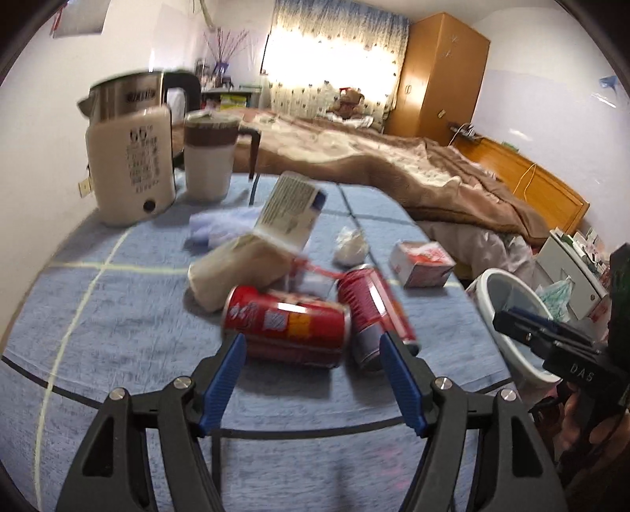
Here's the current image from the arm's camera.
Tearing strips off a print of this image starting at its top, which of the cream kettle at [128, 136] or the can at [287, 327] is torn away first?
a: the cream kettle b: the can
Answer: a
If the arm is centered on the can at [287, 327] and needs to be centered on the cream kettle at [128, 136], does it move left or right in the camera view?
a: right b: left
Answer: b
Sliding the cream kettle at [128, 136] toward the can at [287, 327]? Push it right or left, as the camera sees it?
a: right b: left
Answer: a
